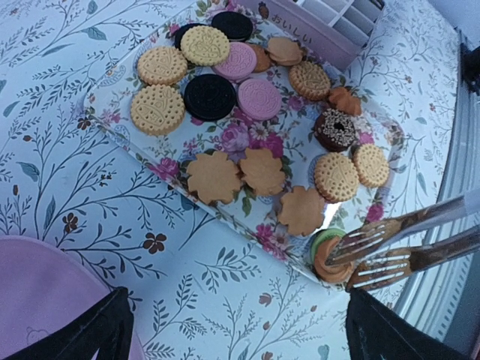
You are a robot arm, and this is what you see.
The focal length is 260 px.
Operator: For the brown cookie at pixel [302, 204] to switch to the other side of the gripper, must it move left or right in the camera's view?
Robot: left
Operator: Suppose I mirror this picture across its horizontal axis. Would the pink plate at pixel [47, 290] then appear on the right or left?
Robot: left
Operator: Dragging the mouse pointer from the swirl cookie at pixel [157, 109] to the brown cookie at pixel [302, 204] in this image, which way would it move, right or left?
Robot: right
